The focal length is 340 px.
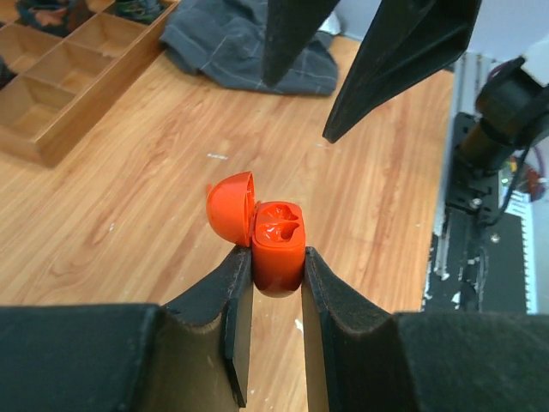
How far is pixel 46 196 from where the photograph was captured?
385 millimetres

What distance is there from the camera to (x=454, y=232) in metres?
0.425

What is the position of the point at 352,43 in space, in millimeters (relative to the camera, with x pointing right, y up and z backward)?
(138, 315, -634)

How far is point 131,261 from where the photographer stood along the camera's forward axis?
356mm

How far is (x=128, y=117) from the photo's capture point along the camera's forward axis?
466 mm

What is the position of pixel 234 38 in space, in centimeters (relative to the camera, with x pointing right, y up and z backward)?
(-6.8, 25.5, -49.8)

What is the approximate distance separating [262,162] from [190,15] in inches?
10.09

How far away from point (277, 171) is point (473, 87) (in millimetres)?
427

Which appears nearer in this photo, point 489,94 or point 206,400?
point 206,400

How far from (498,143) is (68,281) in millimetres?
529

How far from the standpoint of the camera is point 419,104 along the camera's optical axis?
0.558 metres

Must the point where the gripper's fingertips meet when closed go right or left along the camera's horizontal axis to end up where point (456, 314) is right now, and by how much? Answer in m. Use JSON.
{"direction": "right", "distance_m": 0.019}

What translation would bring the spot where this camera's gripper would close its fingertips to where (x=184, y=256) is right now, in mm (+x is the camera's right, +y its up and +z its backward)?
(-103, -33, -217)

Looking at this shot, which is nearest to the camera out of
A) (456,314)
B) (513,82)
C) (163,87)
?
(456,314)

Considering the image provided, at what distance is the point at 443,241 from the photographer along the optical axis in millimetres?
416

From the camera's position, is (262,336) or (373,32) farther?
(262,336)

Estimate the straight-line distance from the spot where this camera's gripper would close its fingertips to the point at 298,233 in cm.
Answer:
2.7

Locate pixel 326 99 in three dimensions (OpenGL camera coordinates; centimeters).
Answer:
(7.4, 17.4, -53.4)

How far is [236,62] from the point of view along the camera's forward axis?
516mm

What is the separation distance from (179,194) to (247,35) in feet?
0.937

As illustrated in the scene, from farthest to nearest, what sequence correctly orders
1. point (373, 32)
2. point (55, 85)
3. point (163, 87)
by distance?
point (163, 87), point (55, 85), point (373, 32)

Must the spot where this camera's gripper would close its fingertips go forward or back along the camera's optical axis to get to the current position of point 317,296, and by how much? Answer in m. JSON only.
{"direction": "back", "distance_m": 0.061}

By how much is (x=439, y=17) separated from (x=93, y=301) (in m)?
0.360

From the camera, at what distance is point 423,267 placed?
1.292 feet

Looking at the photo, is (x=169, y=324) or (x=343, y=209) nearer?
(x=169, y=324)

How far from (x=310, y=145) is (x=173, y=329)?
0.451 meters

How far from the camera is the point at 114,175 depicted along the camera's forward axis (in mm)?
411
